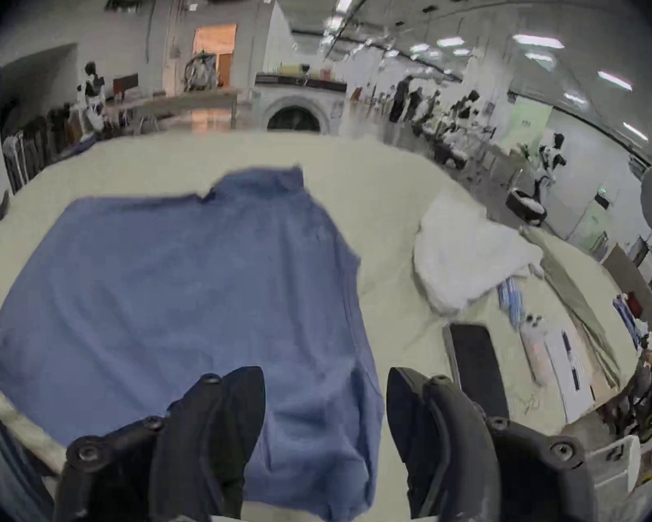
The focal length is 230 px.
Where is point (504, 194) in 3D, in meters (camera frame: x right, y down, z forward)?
(3.436, -1.311, 3.445)

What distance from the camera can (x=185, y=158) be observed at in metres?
0.554

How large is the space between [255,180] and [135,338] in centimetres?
33.6

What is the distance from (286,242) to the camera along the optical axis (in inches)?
13.58

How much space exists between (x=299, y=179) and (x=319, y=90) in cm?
112.6

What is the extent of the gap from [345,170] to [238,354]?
0.551m

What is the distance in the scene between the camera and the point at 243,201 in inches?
15.80

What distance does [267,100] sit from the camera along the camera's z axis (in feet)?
3.874

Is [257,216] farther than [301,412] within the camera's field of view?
Yes

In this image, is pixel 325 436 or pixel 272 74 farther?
pixel 272 74

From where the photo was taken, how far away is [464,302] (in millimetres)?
289

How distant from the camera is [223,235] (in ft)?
1.109

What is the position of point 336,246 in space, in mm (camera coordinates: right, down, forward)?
(16, -22, 344)

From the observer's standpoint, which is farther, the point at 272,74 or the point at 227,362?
the point at 272,74

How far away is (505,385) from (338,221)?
37.6 cm

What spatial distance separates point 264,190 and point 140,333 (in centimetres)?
32.6

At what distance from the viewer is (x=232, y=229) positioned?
13.78 inches

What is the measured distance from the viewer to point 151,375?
0.172 meters

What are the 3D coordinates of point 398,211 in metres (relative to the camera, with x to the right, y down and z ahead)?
(0.160, -0.111, 0.487)

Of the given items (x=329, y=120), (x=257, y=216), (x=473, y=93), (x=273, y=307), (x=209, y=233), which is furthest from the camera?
(x=473, y=93)

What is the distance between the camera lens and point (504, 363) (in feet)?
0.778

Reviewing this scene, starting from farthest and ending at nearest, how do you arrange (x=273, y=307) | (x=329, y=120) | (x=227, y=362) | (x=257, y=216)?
1. (x=329, y=120)
2. (x=257, y=216)
3. (x=273, y=307)
4. (x=227, y=362)

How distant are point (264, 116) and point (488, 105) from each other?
635.5cm
